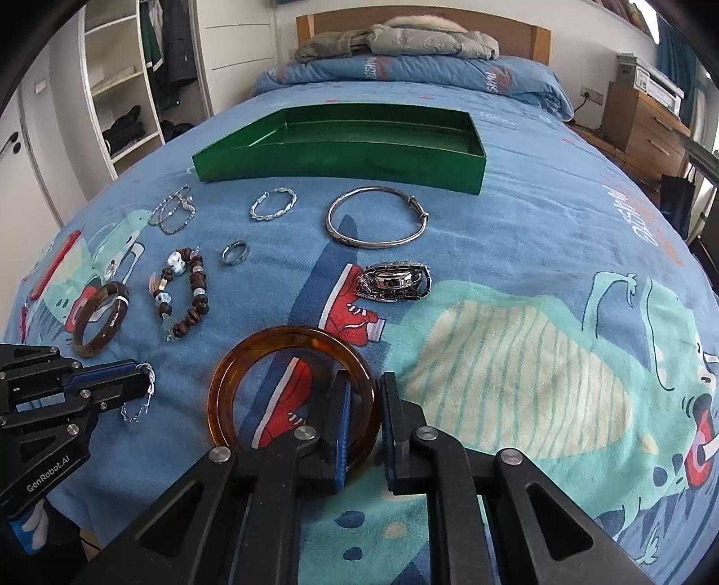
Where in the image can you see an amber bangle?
(292, 392)

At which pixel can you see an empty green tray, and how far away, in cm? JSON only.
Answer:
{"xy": [342, 153], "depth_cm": 20.6}

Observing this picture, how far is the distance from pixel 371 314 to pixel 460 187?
0.141m

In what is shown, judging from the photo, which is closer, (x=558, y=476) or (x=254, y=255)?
(x=558, y=476)

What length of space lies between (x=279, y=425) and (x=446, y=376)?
0.247ft

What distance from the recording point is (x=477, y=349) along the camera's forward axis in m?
0.119

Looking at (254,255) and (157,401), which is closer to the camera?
(157,401)

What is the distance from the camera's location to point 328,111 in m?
0.353

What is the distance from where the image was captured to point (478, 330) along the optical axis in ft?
0.409

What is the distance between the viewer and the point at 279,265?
0.160 meters

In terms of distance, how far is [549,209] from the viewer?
0.197 meters

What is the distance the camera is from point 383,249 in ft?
0.541

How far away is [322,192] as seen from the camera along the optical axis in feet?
0.685

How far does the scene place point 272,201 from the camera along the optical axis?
20.8 cm

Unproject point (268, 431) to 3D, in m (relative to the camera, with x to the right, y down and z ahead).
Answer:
(-0.042, 0.053, 0.106)

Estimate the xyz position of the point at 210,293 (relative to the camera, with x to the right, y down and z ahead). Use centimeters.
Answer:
(-9.6, -0.8, 15.1)

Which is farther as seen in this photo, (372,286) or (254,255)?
(254,255)

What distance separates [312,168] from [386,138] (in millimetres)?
135

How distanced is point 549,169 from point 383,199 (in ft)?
0.820
